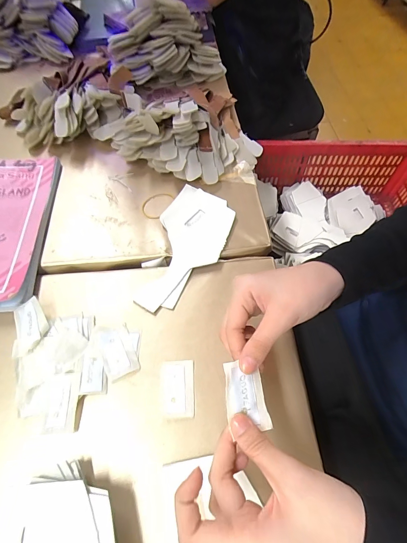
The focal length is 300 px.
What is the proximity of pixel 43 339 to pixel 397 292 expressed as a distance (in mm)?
375

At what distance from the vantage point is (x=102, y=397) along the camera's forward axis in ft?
0.997

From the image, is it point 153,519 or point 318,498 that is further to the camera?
point 153,519

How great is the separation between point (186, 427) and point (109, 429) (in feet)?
0.248

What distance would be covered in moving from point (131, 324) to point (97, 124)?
34.8cm

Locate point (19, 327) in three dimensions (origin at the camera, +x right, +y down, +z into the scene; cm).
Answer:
(-20.5, 6.2, 32.8)

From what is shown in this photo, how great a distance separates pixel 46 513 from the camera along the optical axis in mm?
231

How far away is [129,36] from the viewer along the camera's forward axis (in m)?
0.510

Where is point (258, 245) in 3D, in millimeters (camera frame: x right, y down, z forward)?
(74, -35, 393)

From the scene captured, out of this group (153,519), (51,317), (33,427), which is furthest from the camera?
(51,317)

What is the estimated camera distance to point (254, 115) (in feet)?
2.828

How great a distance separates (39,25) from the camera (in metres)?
0.611

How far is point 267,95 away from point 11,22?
0.615 m

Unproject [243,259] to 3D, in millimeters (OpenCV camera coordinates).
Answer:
(52, -16, 388)

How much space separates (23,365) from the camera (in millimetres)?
305

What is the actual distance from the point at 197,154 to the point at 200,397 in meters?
0.333

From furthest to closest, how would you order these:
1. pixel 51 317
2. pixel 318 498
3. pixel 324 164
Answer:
pixel 324 164
pixel 51 317
pixel 318 498

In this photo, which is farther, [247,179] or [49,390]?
[247,179]

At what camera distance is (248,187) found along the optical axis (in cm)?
44.4

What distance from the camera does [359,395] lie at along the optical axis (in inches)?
15.15

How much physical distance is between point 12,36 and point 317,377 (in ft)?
2.836

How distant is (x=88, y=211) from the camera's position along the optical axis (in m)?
0.414

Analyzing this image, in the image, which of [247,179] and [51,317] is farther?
[247,179]
